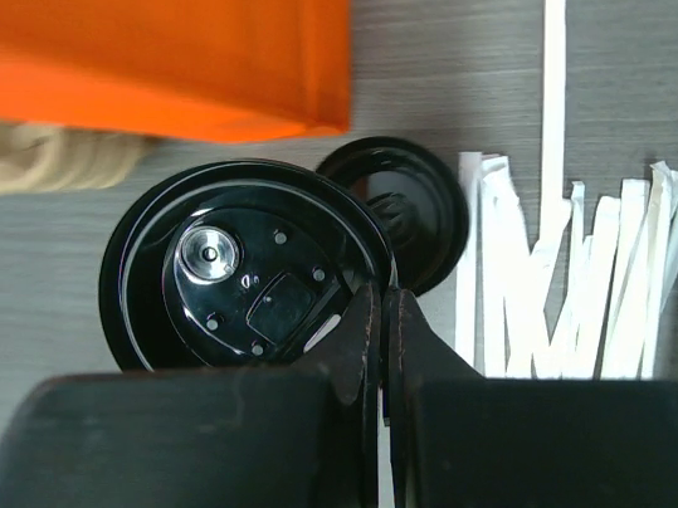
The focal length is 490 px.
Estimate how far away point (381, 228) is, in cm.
15.0
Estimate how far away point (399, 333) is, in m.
0.104
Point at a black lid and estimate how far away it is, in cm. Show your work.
Pixel: (409, 187)
Endpoints: (361, 139), (454, 266)
Size in the image = √((454 − 361)² + (266 − 139)²) = 157 px
Real size ≈ 8.4 cm
Depth = focal length × real size ÷ size in the image = 490 × 8.4 ÷ 157 = 26.2 cm
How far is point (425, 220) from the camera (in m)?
0.265
